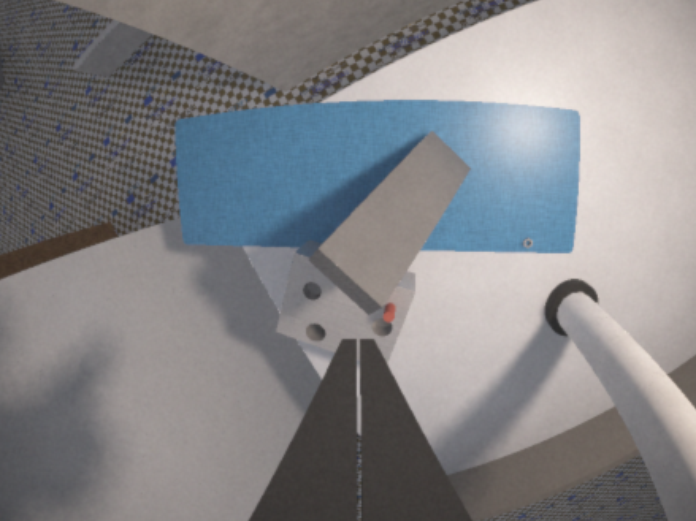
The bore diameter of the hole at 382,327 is 3 cm.
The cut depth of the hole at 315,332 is 4 cm.
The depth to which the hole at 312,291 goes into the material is 2 cm.
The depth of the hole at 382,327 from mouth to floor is 3 cm.
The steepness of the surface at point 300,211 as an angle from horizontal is 0°.
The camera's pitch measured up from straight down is 19°.
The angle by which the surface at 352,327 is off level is 0°.
